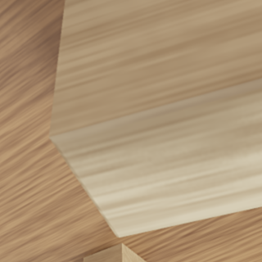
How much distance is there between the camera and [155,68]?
0.379ft

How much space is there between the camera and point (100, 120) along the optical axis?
109mm

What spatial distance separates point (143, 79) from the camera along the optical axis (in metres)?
0.114

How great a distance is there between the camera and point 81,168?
0.386ft

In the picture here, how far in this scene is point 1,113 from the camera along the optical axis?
190mm
